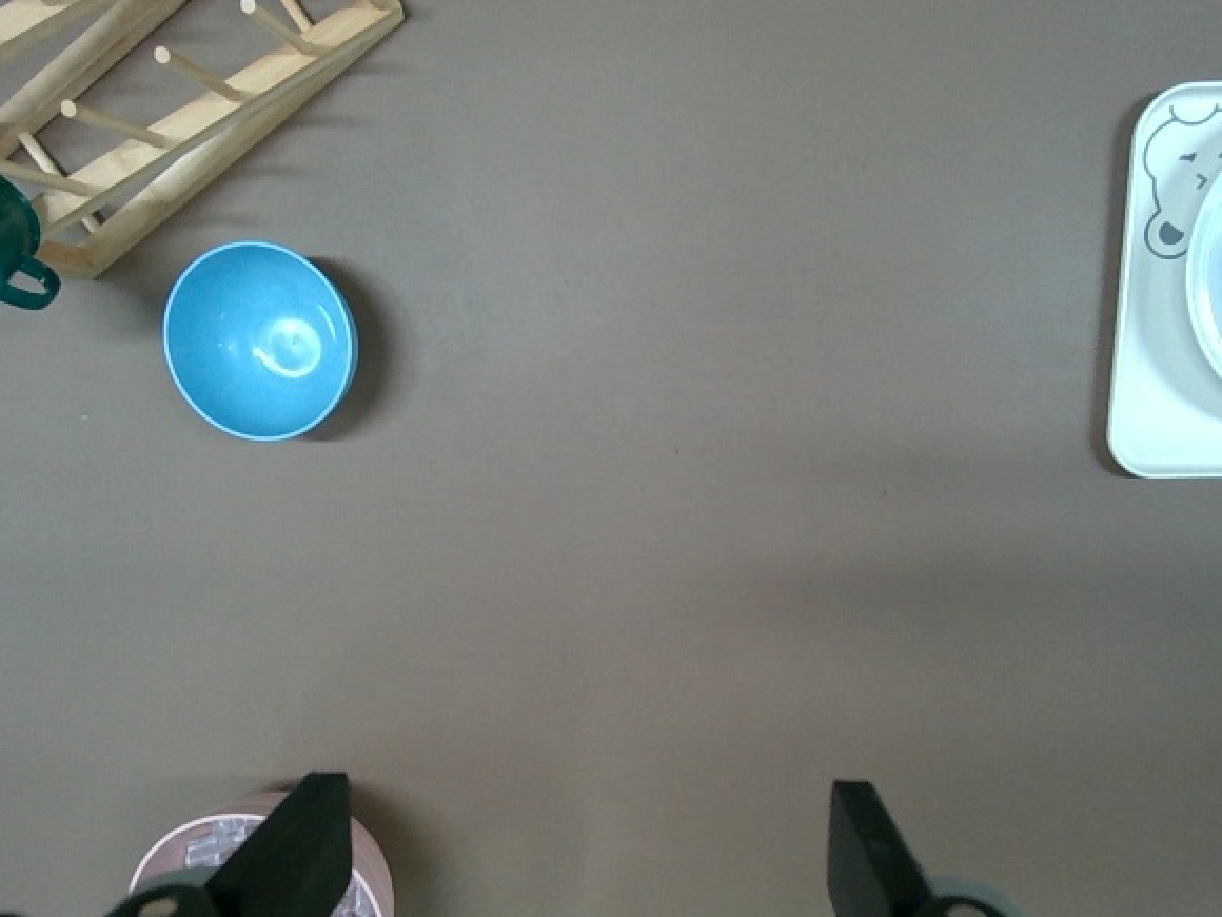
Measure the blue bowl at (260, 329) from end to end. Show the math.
Real size: about 13.5 cm
Opposite edges: (187, 269), (330, 412)
Size in the image = sqrt((330 - 187)^2 + (412 - 269)^2) = 202 px
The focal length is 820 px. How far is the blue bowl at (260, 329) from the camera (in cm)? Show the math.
Depth = focal length * real size / size in the image = 820 * 13.5 / 202 = 54.8 cm
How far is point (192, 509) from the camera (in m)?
0.639
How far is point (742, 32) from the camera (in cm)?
56.0
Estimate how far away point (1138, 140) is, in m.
0.558
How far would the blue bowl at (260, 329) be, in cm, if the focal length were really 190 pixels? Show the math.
Depth = focal length * real size / size in the image = 190 * 13.5 / 202 = 12.7 cm
